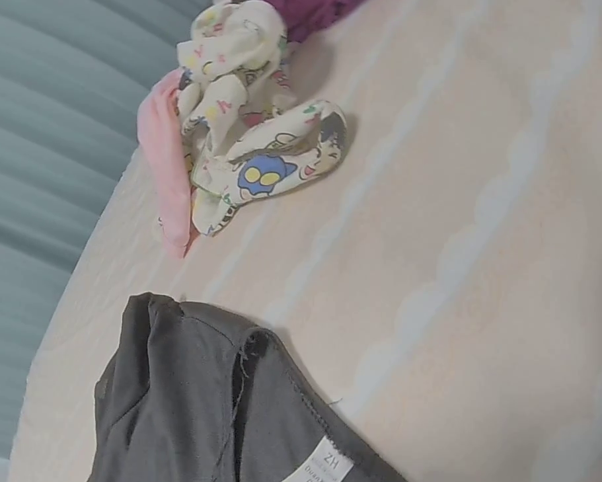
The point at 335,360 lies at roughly 16 centimeters from the camera.
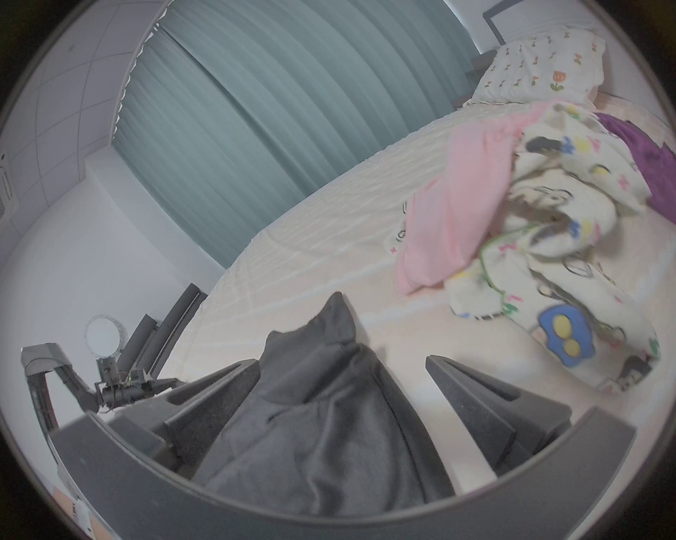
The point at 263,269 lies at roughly 55 centimeters from the camera.
